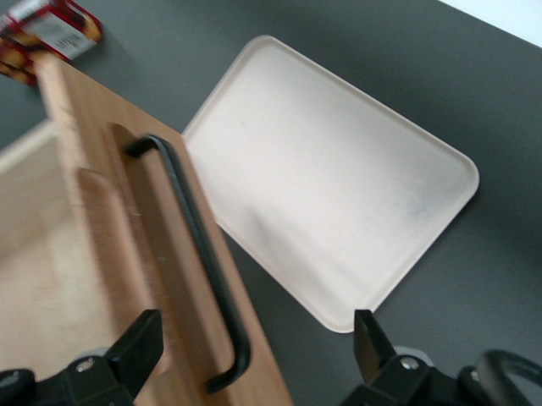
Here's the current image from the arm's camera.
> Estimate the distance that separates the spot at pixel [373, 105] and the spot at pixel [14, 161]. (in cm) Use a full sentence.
In the real scene, the spot at pixel [373, 105] and the spot at pixel [14, 161] are separated by 39.3 cm, point to point.
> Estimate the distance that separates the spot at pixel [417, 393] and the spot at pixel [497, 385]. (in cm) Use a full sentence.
In the real scene, the spot at pixel [417, 393] and the spot at pixel [497, 385] are separated by 2.1 cm, point to point.
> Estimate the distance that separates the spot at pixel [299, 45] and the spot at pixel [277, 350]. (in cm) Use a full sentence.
In the real scene, the spot at pixel [299, 45] and the spot at pixel [277, 350] are separated by 43.6 cm, point to point.
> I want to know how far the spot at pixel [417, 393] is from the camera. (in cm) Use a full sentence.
Seen from the camera, the spot at pixel [417, 393] lies at a depth of 8.3 cm.
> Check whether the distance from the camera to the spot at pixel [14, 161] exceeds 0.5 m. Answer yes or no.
no
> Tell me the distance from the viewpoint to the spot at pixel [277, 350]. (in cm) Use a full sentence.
Relative to the camera, the spot at pixel [277, 350] sits at a depth of 44.6 cm.
